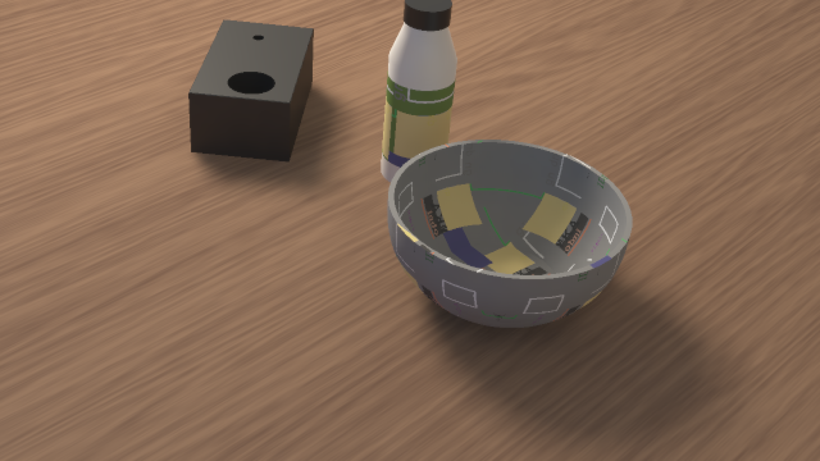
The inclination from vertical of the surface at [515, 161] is 5°.
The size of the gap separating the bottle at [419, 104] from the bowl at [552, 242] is 40 mm.
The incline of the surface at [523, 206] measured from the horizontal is 57°.
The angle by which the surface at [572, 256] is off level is 46°.
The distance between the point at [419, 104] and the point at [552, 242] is 123 mm.
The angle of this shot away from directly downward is 54°.
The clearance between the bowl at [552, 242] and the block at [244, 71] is 114 mm.
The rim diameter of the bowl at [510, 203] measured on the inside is 134 mm.
